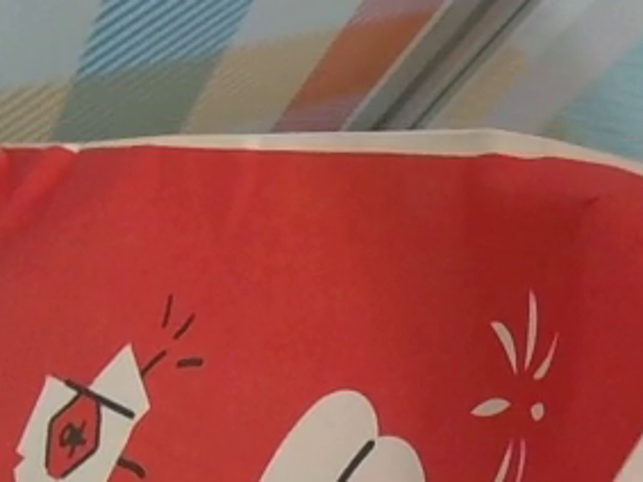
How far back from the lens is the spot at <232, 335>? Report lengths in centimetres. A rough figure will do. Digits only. 17
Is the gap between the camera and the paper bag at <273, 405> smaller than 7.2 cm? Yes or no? no
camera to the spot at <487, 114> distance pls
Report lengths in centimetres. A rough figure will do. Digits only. 66
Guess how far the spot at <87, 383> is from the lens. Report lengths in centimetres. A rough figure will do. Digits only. 19
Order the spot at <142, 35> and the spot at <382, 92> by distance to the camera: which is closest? spot at <142, 35>
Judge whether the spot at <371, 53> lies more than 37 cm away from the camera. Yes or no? yes
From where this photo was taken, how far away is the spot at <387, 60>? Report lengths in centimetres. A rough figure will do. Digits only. 64
